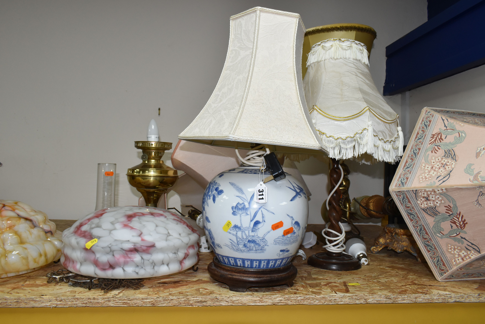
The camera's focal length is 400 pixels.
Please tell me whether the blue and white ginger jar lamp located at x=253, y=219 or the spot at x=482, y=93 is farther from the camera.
the spot at x=482, y=93
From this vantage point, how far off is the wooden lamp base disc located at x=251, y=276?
90.7 cm
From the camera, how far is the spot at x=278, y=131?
84.5 cm
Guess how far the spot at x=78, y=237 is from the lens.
93.3 cm
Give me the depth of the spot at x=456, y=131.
94.3 cm
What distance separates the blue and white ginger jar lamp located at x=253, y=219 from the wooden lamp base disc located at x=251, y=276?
13.2 cm
